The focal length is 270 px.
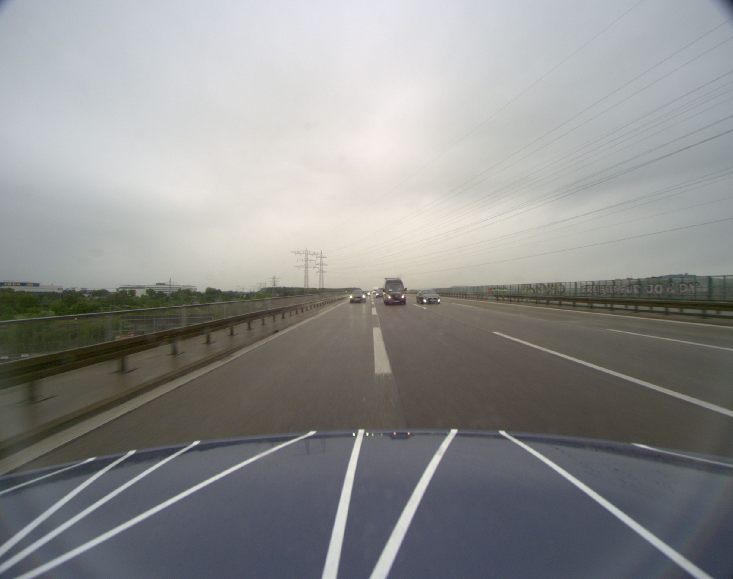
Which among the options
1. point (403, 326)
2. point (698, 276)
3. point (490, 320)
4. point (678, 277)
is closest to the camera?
point (403, 326)

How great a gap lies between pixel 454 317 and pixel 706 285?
103ft

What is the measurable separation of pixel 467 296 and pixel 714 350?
32.6 metres

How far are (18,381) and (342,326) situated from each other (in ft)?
32.0

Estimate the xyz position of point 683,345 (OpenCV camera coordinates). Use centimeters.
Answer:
(802, 142, 709)

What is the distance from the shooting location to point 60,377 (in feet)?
12.1

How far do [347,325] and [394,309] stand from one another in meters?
8.61

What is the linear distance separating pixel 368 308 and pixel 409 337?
13.5 metres

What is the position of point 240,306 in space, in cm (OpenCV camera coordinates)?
(-530, 70, 1145)

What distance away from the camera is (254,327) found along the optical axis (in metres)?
11.8

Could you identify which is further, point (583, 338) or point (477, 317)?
point (477, 317)

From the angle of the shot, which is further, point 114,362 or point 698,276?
point 698,276

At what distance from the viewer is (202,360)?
6304 mm

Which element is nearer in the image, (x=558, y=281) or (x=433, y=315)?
(x=433, y=315)

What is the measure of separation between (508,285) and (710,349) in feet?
216

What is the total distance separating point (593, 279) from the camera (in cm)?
4128

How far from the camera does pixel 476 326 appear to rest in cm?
1126

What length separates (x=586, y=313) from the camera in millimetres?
14893

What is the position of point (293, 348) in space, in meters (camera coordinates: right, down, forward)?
(-2.14, 1.73, 7.98)

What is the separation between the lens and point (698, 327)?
379 inches

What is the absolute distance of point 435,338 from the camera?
8.98 metres

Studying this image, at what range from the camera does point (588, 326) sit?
34.2 feet

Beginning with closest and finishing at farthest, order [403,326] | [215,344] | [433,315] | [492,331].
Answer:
1. [215,344]
2. [492,331]
3. [403,326]
4. [433,315]
